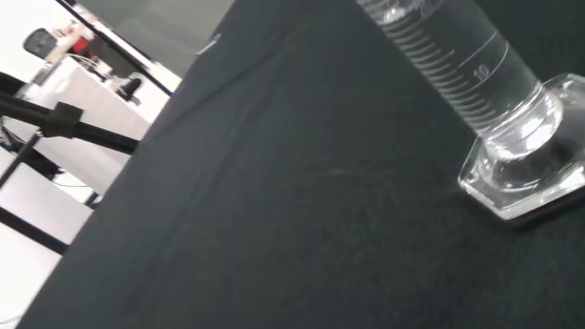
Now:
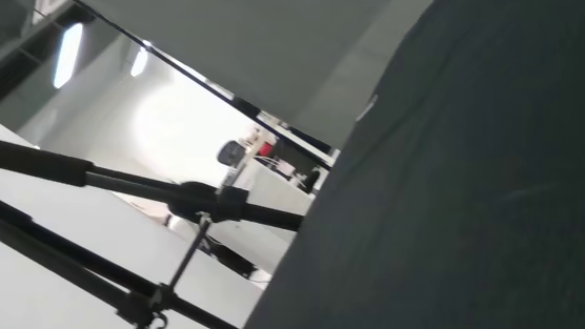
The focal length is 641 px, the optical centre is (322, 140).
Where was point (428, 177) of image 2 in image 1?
[267, 136]
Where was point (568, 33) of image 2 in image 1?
[390, 43]
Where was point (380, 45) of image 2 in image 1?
out of view
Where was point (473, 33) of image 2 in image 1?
[317, 6]
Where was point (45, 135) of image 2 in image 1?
out of view
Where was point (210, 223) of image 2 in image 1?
[40, 137]
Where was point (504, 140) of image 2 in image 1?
[332, 122]
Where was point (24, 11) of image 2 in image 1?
out of view
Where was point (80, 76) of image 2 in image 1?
out of view
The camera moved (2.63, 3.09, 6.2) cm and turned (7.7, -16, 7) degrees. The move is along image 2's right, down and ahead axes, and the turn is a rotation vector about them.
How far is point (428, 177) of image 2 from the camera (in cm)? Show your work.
In image 1: (267, 136)
Lens distortion: small
With the camera's turn undone = (267, 136) rotated by (-7.7, 16, -7) degrees = (453, 219)
Disparity in y = 219 - 177 = 42 px
Pixels from centre = 219 - 140 = 79 px
Depth = (focal length * move down - pixels from centre * move ahead) / disparity = (641 * 3.09 - 79 * 6.2) / 42 = (1980.69 - 489.8) / 42 = 1490.89 / 42 = 35.5 cm
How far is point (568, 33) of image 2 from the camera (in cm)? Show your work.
In image 1: (390, 43)
Lens distortion: small
With the camera's turn undone = (390, 43) rotated by (-7.7, 16, -7) degrees = (571, 107)
Disparity in y = 107 - 33 = 74 px
Pixels from centre = 107 - 140 = -33 px
Depth = (focal length * move down - pixels from centre * move ahead) / disparity = (641 * 3.09 - (-33) * 6.2) / 74 = (1980.69 - (-204.6)) / 74 = 2185.29 / 74 = 29.5 cm
